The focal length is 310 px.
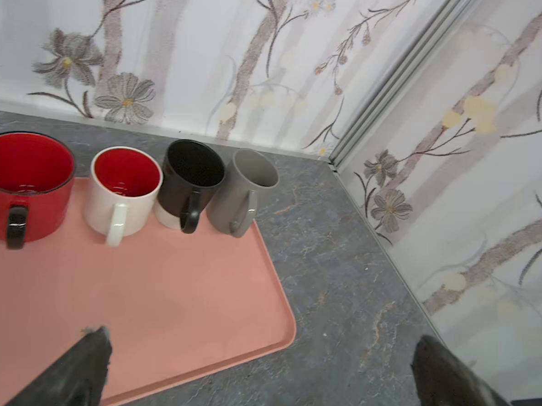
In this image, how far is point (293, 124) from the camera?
776 millimetres

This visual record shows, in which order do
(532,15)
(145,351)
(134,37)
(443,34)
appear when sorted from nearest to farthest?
(145,351) → (134,37) → (532,15) → (443,34)

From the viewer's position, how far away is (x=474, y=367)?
67.0 cm

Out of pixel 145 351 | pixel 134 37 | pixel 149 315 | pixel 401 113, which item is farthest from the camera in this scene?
pixel 401 113

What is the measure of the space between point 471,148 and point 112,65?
724 mm

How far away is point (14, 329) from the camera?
0.971 ft

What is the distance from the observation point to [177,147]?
0.43 metres

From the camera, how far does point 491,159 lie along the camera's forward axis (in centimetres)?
63.3

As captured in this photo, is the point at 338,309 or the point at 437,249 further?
the point at 437,249

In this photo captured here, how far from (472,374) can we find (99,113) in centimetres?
62.0

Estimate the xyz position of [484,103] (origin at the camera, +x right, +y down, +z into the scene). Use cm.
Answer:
(44.3, -19.7, 63.7)

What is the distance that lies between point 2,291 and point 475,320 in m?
0.79

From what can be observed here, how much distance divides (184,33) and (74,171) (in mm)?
308

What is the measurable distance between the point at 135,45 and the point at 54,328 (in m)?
0.41

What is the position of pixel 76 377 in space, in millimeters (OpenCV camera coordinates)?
(-49, 41, 80)

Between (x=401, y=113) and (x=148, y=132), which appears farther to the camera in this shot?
(x=401, y=113)

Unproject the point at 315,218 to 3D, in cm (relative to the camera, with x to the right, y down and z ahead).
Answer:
(9.4, 2.8, 66.5)

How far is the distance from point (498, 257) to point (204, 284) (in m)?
0.57

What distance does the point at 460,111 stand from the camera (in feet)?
2.21

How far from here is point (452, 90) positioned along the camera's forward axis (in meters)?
0.68

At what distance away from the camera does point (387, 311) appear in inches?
23.52

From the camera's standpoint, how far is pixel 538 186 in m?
0.58
